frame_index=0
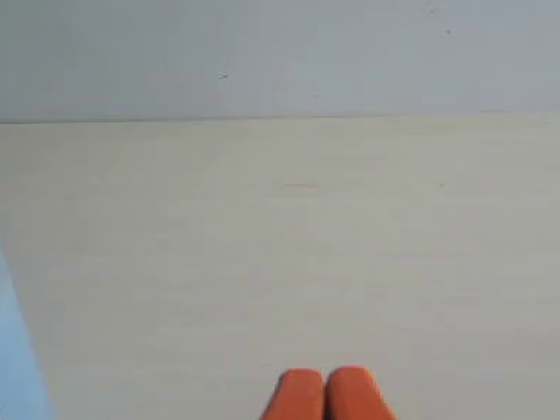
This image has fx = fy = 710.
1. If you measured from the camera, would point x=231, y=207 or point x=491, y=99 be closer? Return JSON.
{"value": "point x=231, y=207"}
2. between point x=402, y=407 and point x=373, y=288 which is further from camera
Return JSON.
{"value": "point x=373, y=288"}
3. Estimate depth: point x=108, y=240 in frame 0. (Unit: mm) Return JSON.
{"value_mm": 510}
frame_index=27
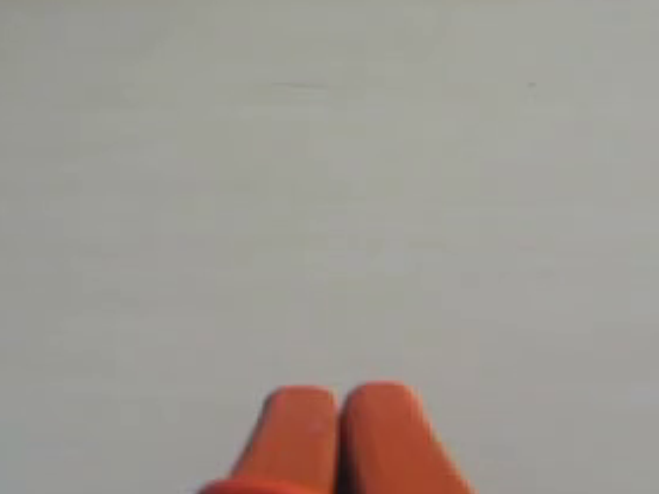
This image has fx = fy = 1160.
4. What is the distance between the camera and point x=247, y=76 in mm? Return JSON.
{"value_mm": 569}
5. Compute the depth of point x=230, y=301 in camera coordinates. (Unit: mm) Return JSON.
{"value_mm": 431}
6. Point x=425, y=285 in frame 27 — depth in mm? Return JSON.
{"value_mm": 435}
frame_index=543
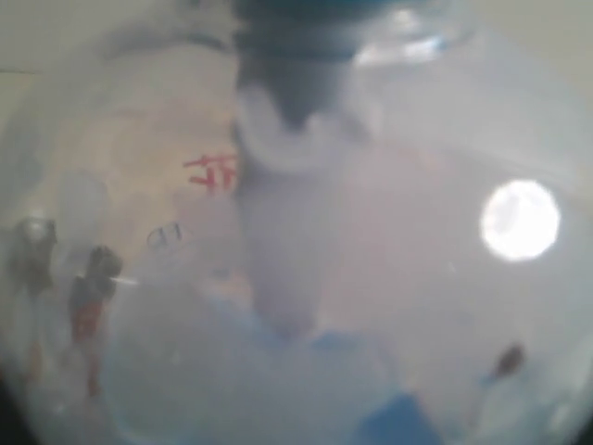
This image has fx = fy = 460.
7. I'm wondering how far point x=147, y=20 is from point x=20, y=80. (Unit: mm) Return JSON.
{"value_mm": 146}
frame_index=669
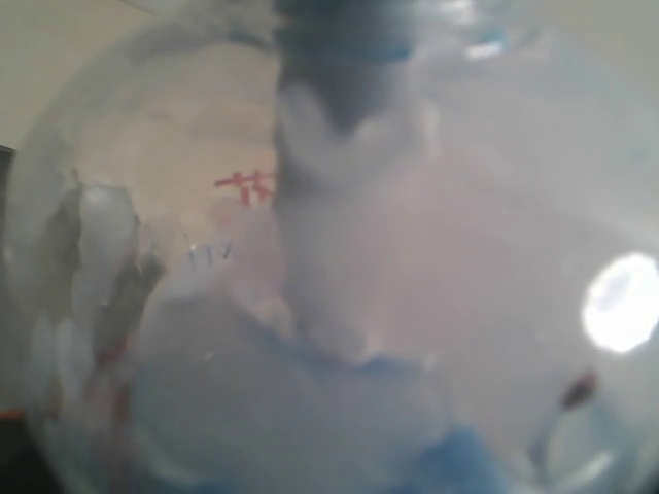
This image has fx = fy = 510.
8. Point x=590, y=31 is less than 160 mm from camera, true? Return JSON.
{"value": false}
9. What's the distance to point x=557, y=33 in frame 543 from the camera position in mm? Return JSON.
{"value_mm": 427}
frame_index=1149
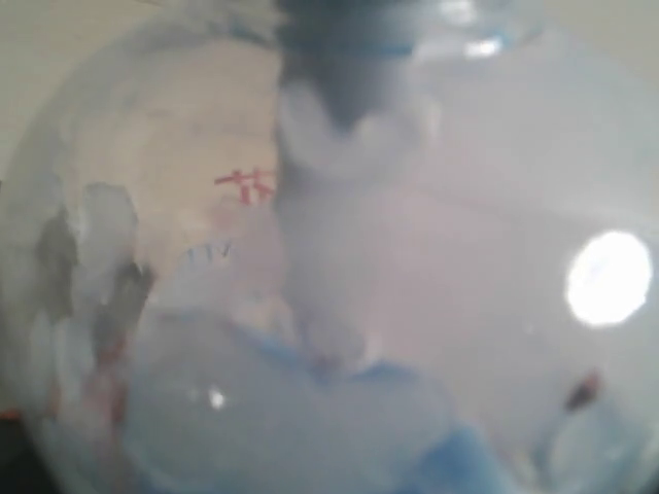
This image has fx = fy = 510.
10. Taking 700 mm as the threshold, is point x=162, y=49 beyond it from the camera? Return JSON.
{"value": false}
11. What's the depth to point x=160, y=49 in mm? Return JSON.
{"value_mm": 328}
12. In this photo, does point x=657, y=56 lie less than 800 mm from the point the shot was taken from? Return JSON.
{"value": true}
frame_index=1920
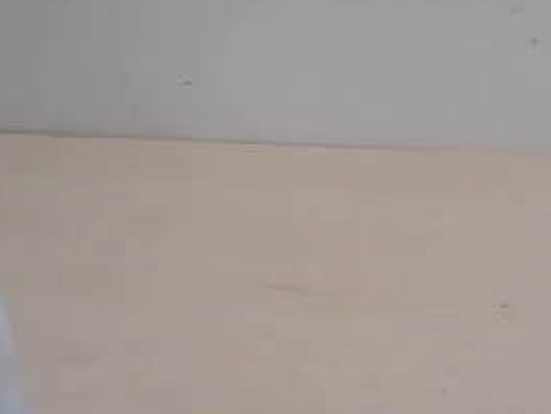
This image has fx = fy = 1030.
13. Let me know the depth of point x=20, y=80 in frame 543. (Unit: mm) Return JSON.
{"value_mm": 459}
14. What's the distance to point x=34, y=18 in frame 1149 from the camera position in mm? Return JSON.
{"value_mm": 368}
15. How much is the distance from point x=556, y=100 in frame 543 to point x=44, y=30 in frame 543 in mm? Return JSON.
{"value_mm": 496}
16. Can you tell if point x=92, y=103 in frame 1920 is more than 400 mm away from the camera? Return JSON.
{"value": true}
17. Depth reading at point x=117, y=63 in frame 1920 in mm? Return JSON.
{"value_mm": 654}
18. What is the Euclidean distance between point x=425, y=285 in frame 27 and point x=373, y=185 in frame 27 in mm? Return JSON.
{"value_mm": 69}
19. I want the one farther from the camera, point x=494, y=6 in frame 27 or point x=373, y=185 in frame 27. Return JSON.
{"value": "point x=494, y=6 in frame 27"}
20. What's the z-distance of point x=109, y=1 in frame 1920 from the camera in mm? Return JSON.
{"value_mm": 628}
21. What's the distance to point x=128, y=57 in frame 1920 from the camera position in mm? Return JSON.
{"value_mm": 651}
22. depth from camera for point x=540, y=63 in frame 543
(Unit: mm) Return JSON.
{"value_mm": 442}
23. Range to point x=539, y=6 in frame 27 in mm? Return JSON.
{"value_mm": 622}
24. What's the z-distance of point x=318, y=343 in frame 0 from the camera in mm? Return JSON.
{"value_mm": 402}
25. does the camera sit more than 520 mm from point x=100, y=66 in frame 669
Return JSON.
{"value": false}
